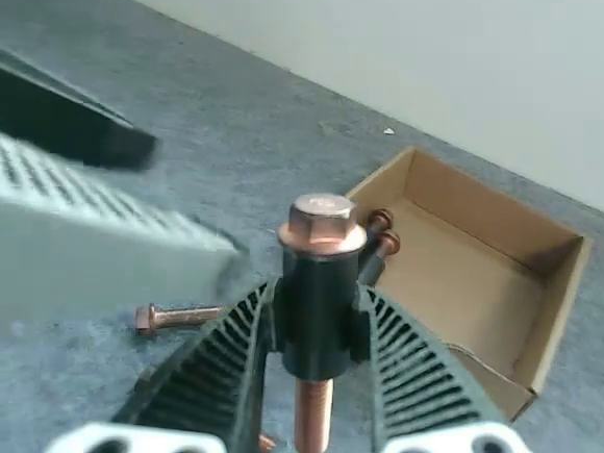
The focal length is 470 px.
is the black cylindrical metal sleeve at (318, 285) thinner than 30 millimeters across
Yes.

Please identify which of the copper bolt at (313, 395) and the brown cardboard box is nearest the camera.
The copper bolt.

